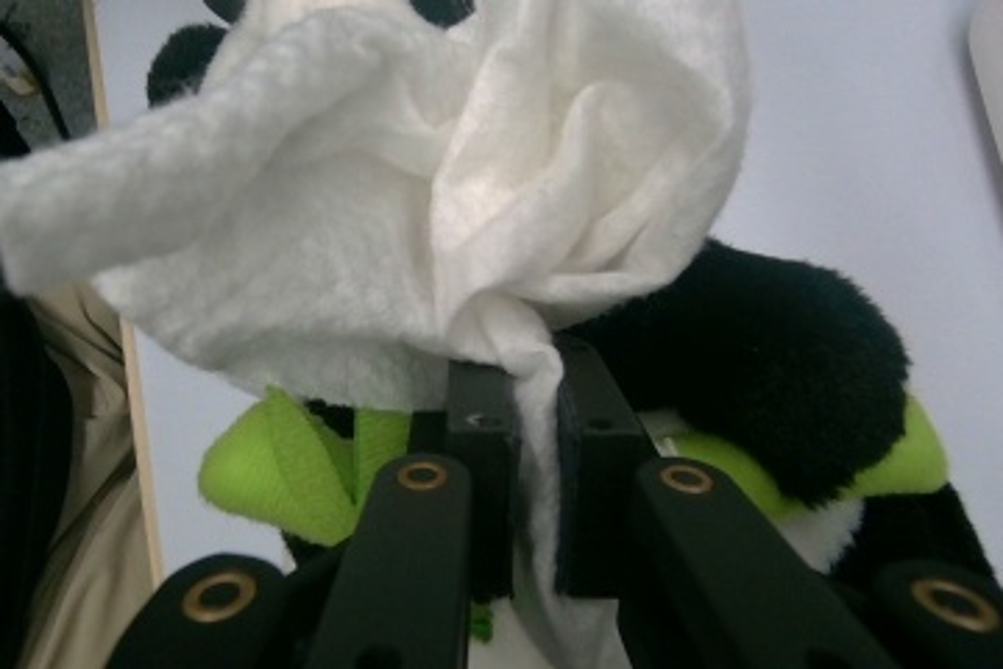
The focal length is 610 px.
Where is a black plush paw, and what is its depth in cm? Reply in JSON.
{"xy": [759, 347], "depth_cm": 9.1}
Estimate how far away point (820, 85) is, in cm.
25.6
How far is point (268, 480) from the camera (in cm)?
9.3
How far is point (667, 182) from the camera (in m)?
0.090
